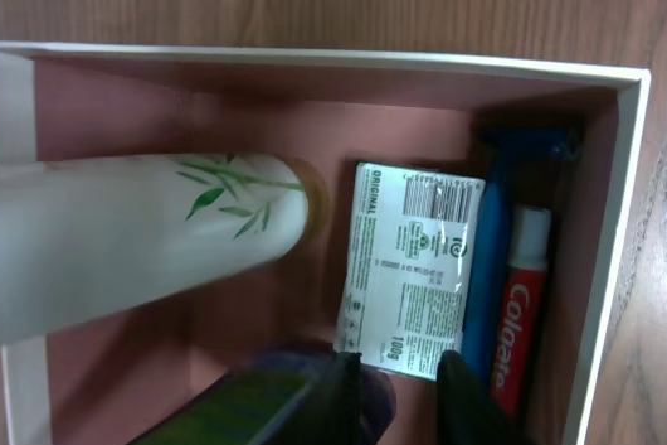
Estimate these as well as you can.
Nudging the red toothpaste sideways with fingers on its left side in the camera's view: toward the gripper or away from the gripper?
away from the gripper

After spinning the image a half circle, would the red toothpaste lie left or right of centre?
left

